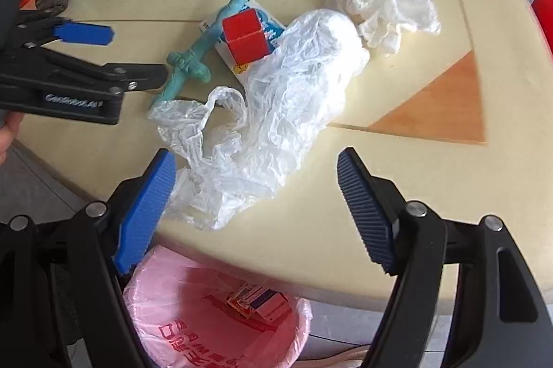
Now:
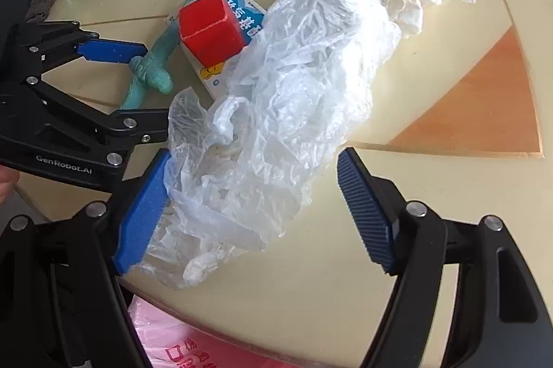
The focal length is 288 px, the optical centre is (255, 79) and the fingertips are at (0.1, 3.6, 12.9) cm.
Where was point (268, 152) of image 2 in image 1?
[280, 127]
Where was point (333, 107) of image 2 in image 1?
[320, 102]
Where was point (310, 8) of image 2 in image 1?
[310, 34]
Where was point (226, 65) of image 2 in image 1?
[250, 66]
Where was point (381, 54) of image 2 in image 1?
[354, 70]
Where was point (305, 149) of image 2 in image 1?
[303, 127]
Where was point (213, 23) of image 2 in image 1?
[251, 33]
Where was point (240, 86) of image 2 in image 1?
[260, 82]
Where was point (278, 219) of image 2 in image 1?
[281, 174]
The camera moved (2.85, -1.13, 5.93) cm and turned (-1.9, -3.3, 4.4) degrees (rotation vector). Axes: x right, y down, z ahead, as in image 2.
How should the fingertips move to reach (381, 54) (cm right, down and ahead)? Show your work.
Match in image 1: (354, 70)
Lens distortion: small
Corrected for the turn = (354, 70) rotated by (1.9, 3.3, -4.4) degrees = (372, 52)
Parallax in x = 372 - 381 = -9 px, too small to triangulate
Estimated depth ≈ 13.5 cm
Right of the camera ≈ 6.3 cm
Down from the camera ≈ -1.3 cm
From the fingertips = (right, down, depth) - fingertips = (6.3, -1.3, 13.5) - (0.1, 3.6, 12.9) = (6.2, -4.9, 0.6) cm
Would the fingertips close on that exact spot? no
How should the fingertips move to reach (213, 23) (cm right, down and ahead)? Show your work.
Match in image 1: (251, 33)
Lens distortion: small
Corrected for the turn = (251, 33) rotated by (1.9, 3.3, -4.4) degrees = (264, 23)
Parallax in x = 264 - 213 = 51 px
Pixels from centre = 264 - 255 = 9 px
Depth = (focal length * move right - pixels from centre * move ahead) / parallax = (288 * 2.85 - 9 * 5.93) / 51 = (820.8 - 53.37) / 51 = 767.43 / 51 = 15.0 cm
Right of the camera = (x - centre x) * depth / focal length = (213 - 255) * 15.0 / 288 = -2.2 cm
Down from the camera = (y - centre y) * depth / focal length = (23 - 79) * 15.0 / 288 = -2.9 cm
From the fingertips = (right, down, depth) - fingertips = (-2.2, -2.9, 15.0) - (0.1, 3.6, 12.9) = (-2.3, -6.5, 2.1) cm
Would the fingertips close on that exact spot? no
